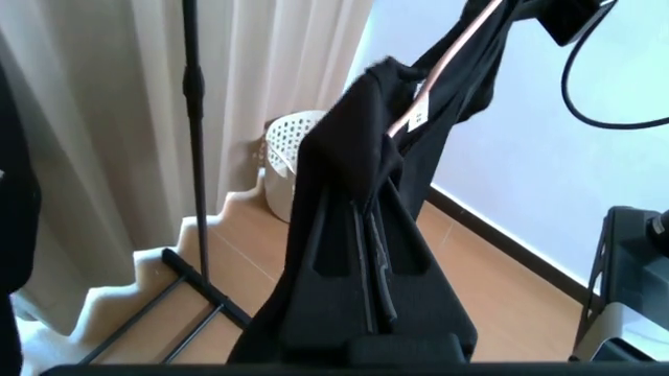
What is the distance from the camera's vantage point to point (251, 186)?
1.432 metres

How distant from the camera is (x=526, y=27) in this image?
110.3 cm

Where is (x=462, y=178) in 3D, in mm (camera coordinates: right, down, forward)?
(582, -47, 1520)

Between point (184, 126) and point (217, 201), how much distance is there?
374mm

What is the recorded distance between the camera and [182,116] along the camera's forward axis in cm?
91.8

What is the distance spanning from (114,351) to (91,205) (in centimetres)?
49.6

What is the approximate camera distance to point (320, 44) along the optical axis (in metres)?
1.202

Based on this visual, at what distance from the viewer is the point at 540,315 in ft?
4.644

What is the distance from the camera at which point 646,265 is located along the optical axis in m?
0.433

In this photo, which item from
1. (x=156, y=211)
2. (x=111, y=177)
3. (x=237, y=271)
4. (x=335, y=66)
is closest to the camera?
(x=111, y=177)

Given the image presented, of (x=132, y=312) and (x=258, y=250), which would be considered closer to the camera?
(x=132, y=312)

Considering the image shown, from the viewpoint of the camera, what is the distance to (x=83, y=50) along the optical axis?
605mm

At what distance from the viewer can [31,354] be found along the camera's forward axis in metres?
0.915

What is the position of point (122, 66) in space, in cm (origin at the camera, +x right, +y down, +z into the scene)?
(-39.6, -23.2, 64.2)

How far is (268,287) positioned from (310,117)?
0.693 meters

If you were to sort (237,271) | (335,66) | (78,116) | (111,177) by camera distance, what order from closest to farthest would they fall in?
(78,116) < (111,177) < (237,271) < (335,66)

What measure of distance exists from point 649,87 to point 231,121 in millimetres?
1267

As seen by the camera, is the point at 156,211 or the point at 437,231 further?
the point at 437,231

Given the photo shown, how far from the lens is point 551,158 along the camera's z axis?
4.151 feet

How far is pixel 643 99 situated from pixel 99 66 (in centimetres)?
144.0

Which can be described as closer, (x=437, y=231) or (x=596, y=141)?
(x=596, y=141)

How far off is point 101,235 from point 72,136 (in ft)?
0.983

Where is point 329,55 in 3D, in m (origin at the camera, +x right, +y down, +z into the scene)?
(-0.008, -0.514, 1.318)
